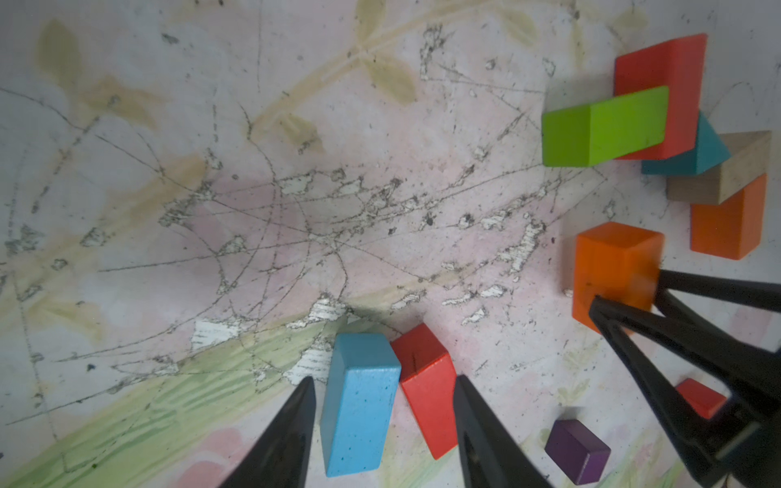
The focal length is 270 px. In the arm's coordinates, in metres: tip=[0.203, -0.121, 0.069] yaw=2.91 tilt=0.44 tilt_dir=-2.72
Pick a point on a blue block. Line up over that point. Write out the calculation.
Blue block: pixel (364, 373)
Going straight down, the gripper lands at: (347, 314)
Offset right in the picture ≈ 0.000 m
Offset up in the picture ≈ -0.014 m
Picture right, in the arm's axes = (cos(yaw), sin(yaw)) = (cos(2.91), sin(2.91)) = (-0.973, 0.230)
Picture up, in the arm's axes = (-sin(yaw), cos(yaw)) = (-0.230, -0.973)
Move = offset right · picture right + offset up · picture up = 0.000 · (-0.973, 0.230) + (-0.014) · (-0.230, -0.973) = (0.003, 0.014) m
Target = tip + move = (0.203, -0.121) + (0.003, 0.014) = (0.206, -0.107) m
Distance to move = √(0.003² + 0.014²) = 0.014 m
Lined up already (within 0.02 m)? 0.014 < 0.02, so yes
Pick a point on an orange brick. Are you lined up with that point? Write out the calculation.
Orange brick: pixel (616, 249)
Going straight down, the gripper lands at: (347, 314)
Offset right in the picture ≈ 0.140 m
Offset up in the picture ≈ 0.032 m
Picture right, in the arm's axes = (cos(yaw), sin(yaw)) = (cos(2.91), sin(2.91)) = (-0.973, 0.230)
Picture up, in the arm's axes = (-sin(yaw), cos(yaw)) = (-0.230, -0.973)
Move = offset right · picture right + offset up · picture up = 0.140 · (-0.973, 0.230) + 0.032 · (-0.230, -0.973) = (-0.144, 0.001) m
Target = tip + move = (0.203, -0.121) + (-0.144, 0.001) = (0.059, -0.120) m
Distance to move = √((-0.144)² + 0.001²) = 0.144 m
Lined up (within 0.02 m)? 0.144 ≥ 0.02, so no
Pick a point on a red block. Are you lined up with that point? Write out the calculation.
Red block: pixel (421, 353)
Going straight down, the gripper lands at: (347, 314)
Offset right in the picture ≈ 0.035 m
Offset up in the picture ≈ -0.017 m
Picture right, in the arm's axes = (cos(yaw), sin(yaw)) = (cos(2.91), sin(2.91)) = (-0.973, 0.230)
Picture up, in the arm's axes = (-sin(yaw), cos(yaw)) = (-0.230, -0.973)
Move = offset right · picture right + offset up · picture up = 0.035 · (-0.973, 0.230) + (-0.017) · (-0.230, -0.973) = (-0.030, 0.025) m
Target = tip + move = (0.203, -0.121) + (-0.030, 0.025) = (0.173, -0.096) m
Distance to move = √((-0.030)² + 0.025²) = 0.039 m
Lined up (within 0.02 m)? 0.039 ≥ 0.02, so no
